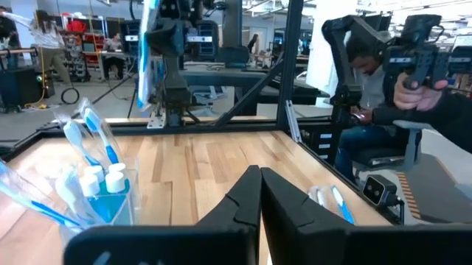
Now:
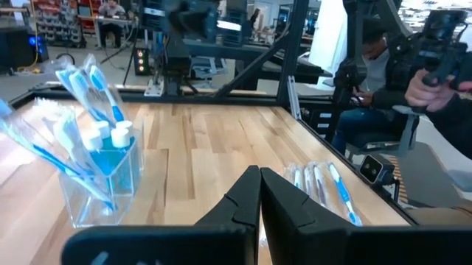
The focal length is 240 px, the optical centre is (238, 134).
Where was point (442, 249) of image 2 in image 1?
on the gripper
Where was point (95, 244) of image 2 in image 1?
on the gripper
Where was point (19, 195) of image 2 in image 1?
[26, 238]
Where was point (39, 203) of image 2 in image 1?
[46, 245]
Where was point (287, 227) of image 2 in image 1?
on the gripper
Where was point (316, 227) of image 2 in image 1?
on the gripper
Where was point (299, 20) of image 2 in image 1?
[292, 47]
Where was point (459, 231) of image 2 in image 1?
on the gripper
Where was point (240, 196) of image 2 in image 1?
on the gripper
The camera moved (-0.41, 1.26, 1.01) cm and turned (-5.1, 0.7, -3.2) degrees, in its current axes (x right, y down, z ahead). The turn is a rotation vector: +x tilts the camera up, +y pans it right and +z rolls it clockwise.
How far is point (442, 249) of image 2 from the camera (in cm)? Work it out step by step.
Match in image 1: it moves with the camera, so can't triangulate
Estimated depth ≈ 3.5 cm
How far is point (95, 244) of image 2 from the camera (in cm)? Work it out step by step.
Match in image 1: it moves with the camera, so can't triangulate
Estimated depth ≈ 3.5 cm
